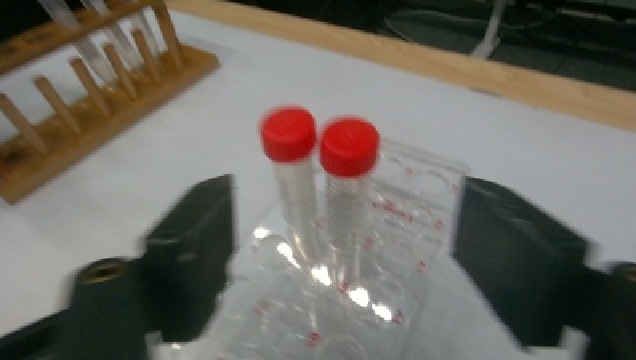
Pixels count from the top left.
**Question:** How far into the scene is pixel (321, 32), counting from the camera?
**Answer:** About 0.484 metres.

**Question:** Depth estimate for pixel (361, 194), please.
**Answer:** About 0.130 metres.

**Question:** How far away from the viewer does pixel (29, 320) sit?
**Answer:** About 0.210 metres.

